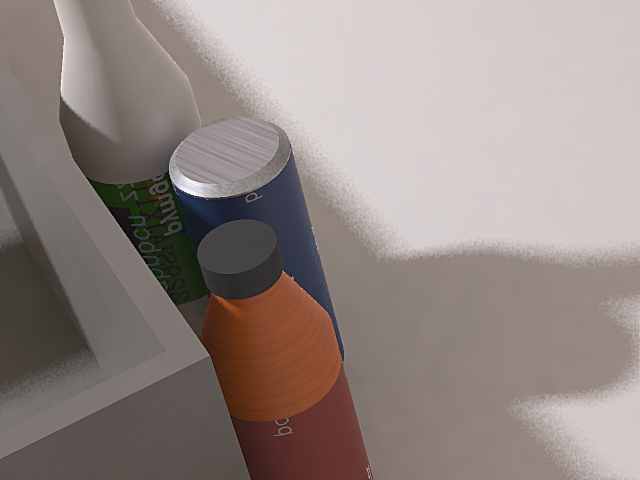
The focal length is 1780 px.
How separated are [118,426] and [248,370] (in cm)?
7.5

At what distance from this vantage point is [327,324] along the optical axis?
26.95 inches

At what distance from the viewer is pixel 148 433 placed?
2.016 ft

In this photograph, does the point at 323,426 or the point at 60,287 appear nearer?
the point at 323,426

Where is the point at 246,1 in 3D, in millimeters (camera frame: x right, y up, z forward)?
(-45, 145, 1085)

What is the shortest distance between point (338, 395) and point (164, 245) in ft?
0.484

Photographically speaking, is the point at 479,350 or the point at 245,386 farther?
the point at 479,350

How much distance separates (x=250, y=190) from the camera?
28.98 inches

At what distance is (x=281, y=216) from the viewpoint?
75.3 cm

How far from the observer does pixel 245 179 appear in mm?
736

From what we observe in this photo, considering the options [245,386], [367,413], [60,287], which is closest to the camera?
[245,386]

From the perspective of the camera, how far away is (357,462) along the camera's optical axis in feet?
2.360

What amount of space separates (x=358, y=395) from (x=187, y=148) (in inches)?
5.74

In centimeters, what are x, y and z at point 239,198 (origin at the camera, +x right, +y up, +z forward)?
(-3.3, 1.7, 73.7)

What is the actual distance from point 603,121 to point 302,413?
32.3 cm

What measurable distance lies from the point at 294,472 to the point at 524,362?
158mm

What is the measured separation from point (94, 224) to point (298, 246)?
122mm

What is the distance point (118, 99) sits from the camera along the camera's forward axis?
758mm

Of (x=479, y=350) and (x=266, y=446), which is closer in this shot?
(x=266, y=446)

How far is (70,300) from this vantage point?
0.853 m

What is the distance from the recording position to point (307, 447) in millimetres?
692

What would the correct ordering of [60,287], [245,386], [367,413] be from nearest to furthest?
[245,386]
[367,413]
[60,287]

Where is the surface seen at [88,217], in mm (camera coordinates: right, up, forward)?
(-88, 9, 678)
